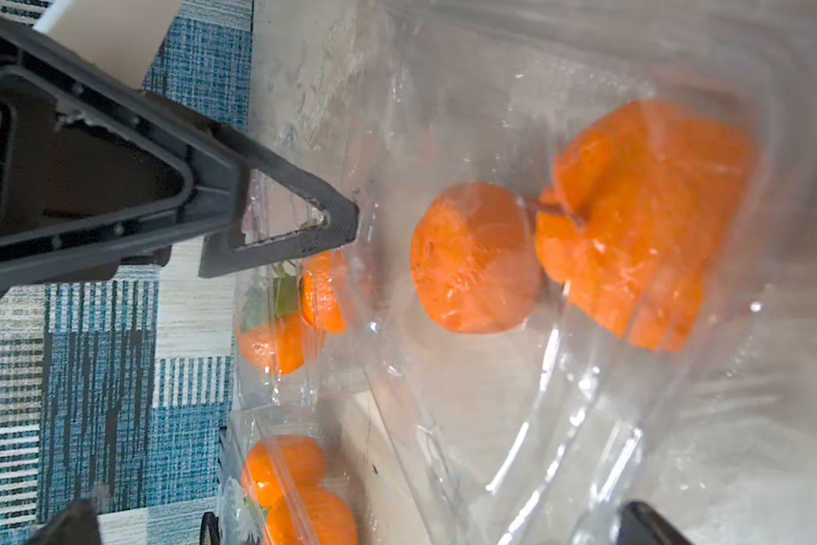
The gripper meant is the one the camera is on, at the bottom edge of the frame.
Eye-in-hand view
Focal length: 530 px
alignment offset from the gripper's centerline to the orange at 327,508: left by 1 inch / down by 9 inches
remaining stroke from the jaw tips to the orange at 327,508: 7 inches
